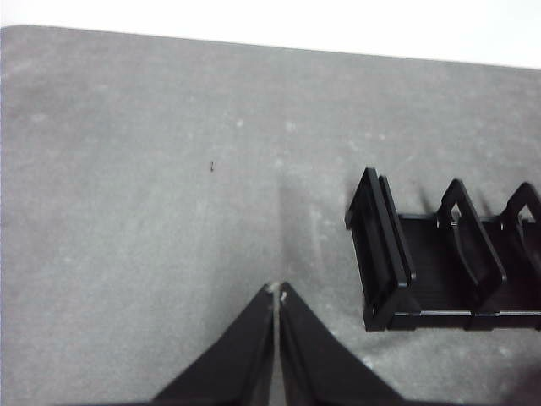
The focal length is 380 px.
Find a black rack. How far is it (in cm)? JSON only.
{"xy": [445, 268], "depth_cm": 37.3}
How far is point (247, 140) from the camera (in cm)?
46.8
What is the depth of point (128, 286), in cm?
33.1
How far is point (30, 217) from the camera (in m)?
0.37
